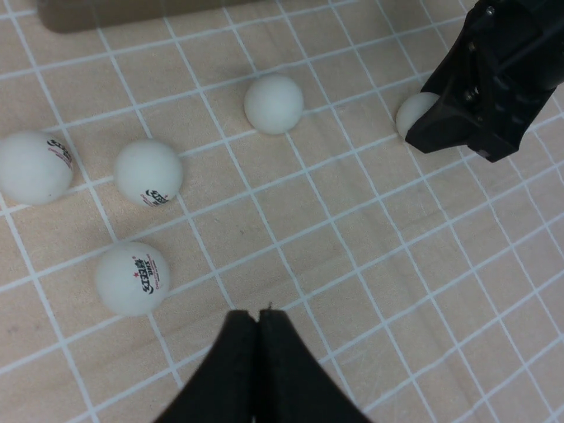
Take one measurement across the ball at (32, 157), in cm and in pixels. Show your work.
Actual size ≈ 3.9 cm
Endpoints: (32, 131), (32, 204)
Size in pixels = 204 − 131 = 73 px
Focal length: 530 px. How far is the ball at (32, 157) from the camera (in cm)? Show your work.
Distance = focal length × actual size / size in pixels = 530 × 3.9 / 73 = 28.3 cm
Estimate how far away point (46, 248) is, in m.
0.301
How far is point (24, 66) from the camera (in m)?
0.328
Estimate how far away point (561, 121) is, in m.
0.510
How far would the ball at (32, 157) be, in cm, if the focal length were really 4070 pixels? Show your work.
Distance = focal length × actual size / size in pixels = 4070 × 3.9 / 73 = 217.4 cm
